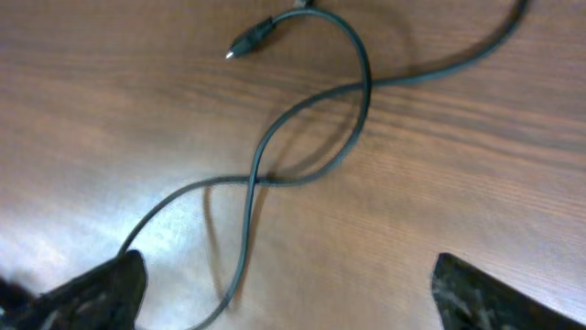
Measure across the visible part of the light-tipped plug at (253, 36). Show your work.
Real span ≈ 5.1 cm
Endpoints: (226, 56), (273, 23)
Span in pixels = sqrt((273 - 226)^2 + (56 - 23)^2) = 57 px
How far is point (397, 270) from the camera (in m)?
0.21
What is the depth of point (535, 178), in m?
0.18
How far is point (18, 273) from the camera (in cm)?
43.2
